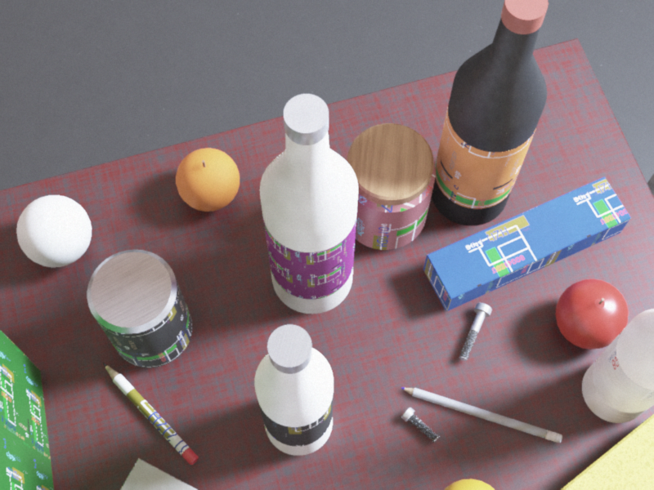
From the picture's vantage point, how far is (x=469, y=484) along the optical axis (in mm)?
813

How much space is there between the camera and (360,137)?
866 millimetres

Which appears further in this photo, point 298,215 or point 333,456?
point 333,456

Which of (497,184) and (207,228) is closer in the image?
(497,184)

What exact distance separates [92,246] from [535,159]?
0.442m

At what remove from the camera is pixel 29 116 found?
2036mm

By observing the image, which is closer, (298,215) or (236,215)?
(298,215)

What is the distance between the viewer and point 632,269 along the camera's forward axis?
936mm

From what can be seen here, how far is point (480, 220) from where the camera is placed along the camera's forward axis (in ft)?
3.093

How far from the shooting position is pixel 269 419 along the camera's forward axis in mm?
771

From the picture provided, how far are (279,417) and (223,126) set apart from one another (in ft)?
4.426

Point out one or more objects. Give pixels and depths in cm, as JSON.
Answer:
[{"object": "bottle", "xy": [491, 119], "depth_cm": 77.7}, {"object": "box", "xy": [525, 243], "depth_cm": 90.7}]

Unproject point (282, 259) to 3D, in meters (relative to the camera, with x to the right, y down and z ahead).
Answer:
(-0.037, 0.012, 0.814)

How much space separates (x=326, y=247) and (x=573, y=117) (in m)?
0.360

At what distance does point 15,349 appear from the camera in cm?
82.4

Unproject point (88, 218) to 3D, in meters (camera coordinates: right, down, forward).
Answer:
(-0.222, -0.025, 0.920)

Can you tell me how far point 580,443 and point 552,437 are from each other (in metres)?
0.028

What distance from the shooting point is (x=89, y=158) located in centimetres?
199.8
